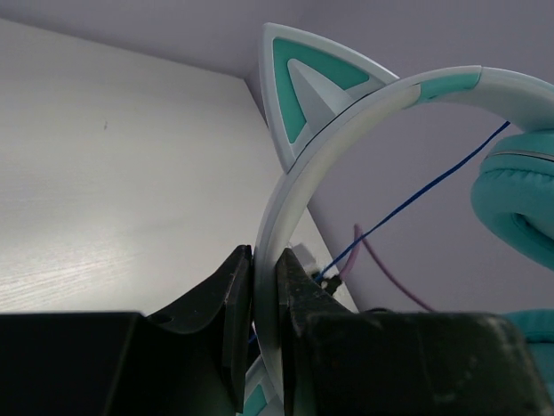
the spot at pixel (119,77) distance from lens: 649 mm
camera range to the spot at pixel (252,220): 726 mm
dist the spot at pixel (344,167) to the spot at pixel (488,60): 348 mm
the spot at pixel (488,60) vs the spot at pixel (172,285) depth delta: 105 mm
the spot at pixel (249,28) distance to camera: 812 mm
